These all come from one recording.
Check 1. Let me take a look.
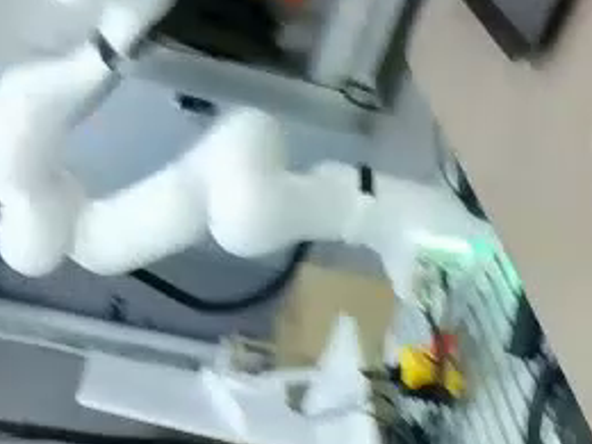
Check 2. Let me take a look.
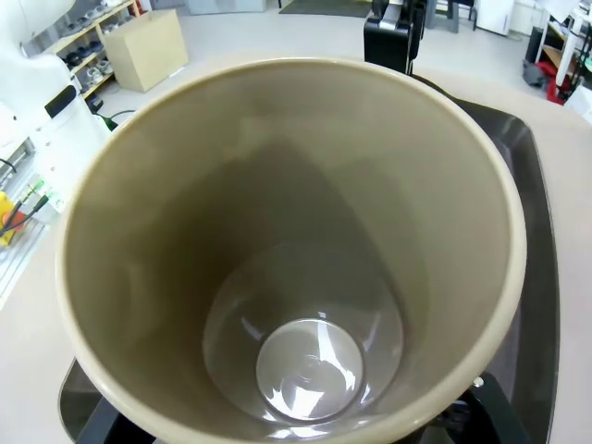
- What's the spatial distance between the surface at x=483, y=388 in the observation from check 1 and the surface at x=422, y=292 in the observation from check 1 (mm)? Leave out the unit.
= 179
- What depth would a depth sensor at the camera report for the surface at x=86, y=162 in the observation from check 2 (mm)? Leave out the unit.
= 447
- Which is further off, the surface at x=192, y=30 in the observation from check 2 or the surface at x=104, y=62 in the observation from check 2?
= surface at x=192, y=30 in the observation from check 2
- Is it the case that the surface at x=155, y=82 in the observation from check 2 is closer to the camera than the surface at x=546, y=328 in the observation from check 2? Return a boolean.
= False
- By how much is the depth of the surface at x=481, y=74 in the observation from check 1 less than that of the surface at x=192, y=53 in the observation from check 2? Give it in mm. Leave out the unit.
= 1575
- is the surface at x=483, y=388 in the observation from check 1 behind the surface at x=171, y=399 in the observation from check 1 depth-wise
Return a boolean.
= False
